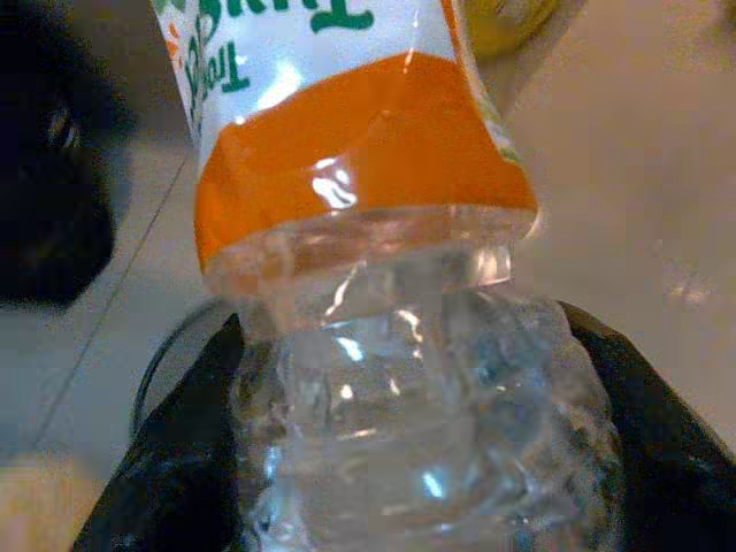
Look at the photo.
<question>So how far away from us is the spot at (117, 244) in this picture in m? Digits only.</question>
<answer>0.720</answer>
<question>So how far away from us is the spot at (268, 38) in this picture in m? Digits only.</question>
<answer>0.063</answer>
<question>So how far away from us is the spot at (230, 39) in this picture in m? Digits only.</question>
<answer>0.065</answer>
